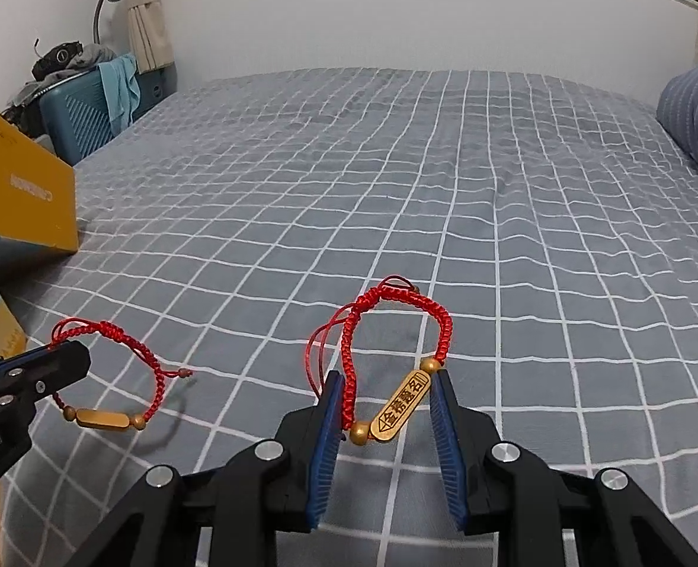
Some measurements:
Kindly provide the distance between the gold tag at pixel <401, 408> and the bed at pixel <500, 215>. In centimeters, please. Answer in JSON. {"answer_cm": 29.9}
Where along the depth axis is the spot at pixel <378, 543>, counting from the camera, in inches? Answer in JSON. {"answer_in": 5.1}
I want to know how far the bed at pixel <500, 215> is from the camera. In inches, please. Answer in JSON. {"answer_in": 14.0}
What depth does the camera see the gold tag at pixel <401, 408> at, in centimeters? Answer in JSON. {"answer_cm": 11.6}
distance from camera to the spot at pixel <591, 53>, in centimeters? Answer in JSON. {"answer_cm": 66.6}
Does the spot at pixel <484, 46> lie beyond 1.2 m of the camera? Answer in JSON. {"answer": false}
